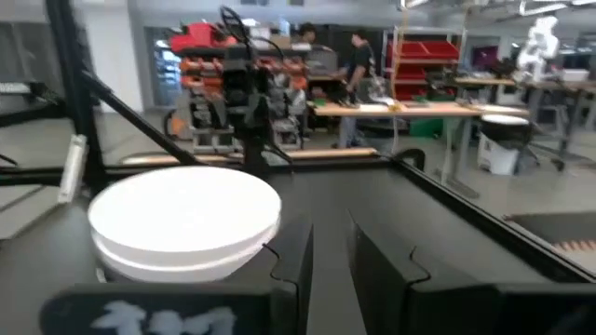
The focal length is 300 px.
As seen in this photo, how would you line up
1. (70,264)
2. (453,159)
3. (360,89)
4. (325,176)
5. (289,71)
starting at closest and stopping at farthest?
(70,264), (325,176), (289,71), (453,159), (360,89)

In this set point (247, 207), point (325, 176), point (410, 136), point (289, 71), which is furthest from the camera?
point (410, 136)

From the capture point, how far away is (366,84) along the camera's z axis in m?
3.039

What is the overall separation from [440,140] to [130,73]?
4.193 m

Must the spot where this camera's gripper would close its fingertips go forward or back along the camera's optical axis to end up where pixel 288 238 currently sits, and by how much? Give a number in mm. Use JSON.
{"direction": "back", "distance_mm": 30}

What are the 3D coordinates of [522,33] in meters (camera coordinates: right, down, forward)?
(2.526, -1.544, 3.419)

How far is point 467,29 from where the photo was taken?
353.9 centimetres

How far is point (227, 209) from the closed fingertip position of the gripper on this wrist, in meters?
0.165

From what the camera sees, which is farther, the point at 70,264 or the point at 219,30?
the point at 219,30

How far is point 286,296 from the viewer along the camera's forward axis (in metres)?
0.048

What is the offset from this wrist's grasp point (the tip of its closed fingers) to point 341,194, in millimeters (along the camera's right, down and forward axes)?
(68, 28, 477)

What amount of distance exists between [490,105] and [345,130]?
4.508 ft

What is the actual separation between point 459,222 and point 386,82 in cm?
273.0

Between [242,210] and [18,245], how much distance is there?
377mm

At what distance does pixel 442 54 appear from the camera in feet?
11.664

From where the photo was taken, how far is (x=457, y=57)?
356.1 centimetres

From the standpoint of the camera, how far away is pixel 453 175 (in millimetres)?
2642

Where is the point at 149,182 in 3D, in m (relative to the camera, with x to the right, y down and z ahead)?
(-0.142, 0.012, 0.284)

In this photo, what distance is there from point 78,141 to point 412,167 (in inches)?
28.02

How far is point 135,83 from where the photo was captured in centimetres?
421.6

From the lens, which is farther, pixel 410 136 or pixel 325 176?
pixel 410 136

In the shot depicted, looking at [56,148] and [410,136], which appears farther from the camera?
[410,136]

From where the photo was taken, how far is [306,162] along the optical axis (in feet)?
2.415

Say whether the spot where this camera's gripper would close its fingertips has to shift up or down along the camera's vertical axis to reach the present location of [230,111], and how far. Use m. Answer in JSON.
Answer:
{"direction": "up", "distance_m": 0.126}

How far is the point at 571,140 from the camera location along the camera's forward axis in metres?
2.962

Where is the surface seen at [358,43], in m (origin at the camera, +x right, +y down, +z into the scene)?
(0.609, -1.340, 3.206)

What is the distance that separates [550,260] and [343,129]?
2224mm
